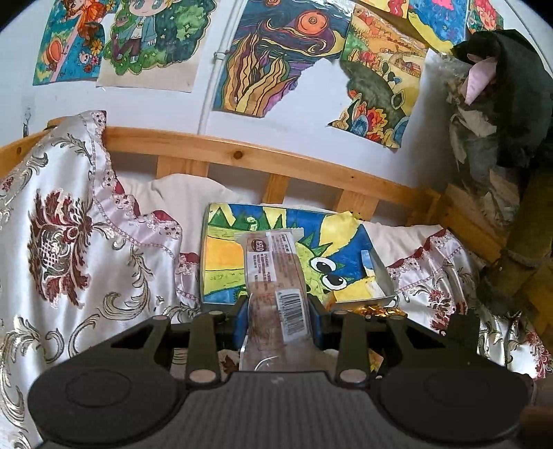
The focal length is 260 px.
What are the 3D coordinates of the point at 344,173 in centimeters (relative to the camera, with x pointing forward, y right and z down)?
(59.2, 16.1, -16.1)

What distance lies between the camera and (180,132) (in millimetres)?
486

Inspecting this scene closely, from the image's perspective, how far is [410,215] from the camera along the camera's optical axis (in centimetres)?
71.5

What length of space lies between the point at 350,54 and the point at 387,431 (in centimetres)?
68.8

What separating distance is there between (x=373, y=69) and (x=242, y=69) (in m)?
0.331

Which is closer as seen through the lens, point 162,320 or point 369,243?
point 162,320

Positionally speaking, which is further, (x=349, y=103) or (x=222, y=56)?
(x=349, y=103)

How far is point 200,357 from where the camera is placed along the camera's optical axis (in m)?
0.068

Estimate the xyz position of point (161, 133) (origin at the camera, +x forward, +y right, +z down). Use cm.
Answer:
(46.7, -24.6, -22.5)

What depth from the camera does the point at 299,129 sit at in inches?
23.02

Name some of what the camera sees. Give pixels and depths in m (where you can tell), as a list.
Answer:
- white wall [155,107]: 0.486 m
- pale wooden rail [242,152]: 0.525 m
- bed [86,276]: 0.285 m
- long clear snack packet [273,276]
- flat box [235,269]: 0.449 m

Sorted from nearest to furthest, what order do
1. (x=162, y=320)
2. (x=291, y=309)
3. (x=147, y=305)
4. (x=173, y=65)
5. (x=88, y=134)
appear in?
(x=162, y=320)
(x=291, y=309)
(x=147, y=305)
(x=88, y=134)
(x=173, y=65)

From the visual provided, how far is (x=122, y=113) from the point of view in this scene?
18.54 inches

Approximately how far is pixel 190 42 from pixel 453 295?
0.815m

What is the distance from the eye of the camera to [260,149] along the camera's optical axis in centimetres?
52.9

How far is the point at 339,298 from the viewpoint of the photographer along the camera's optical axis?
446 mm

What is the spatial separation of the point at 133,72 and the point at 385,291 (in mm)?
728

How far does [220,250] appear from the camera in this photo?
18.61 inches
